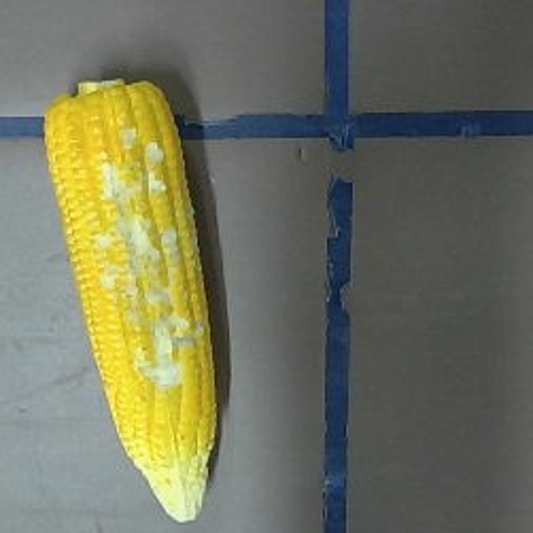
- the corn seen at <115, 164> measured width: 4.8 cm.
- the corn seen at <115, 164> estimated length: 18.4 cm.
